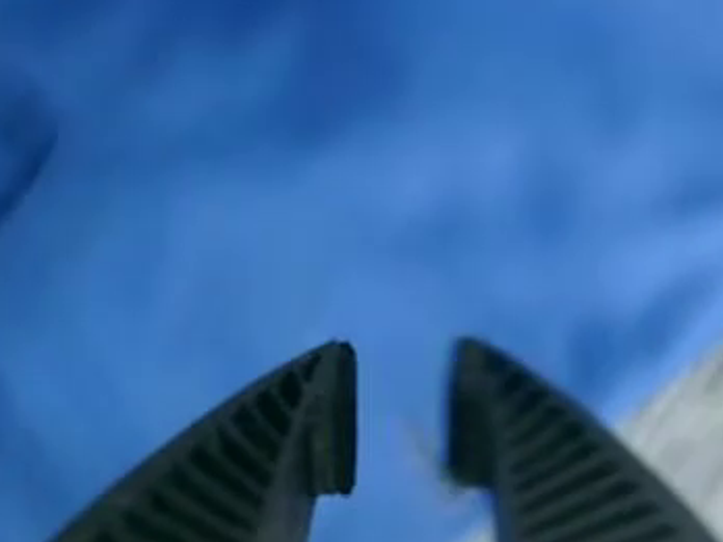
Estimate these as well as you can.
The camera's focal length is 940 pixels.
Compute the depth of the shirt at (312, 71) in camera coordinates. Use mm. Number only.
222

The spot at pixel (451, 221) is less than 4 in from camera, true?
no

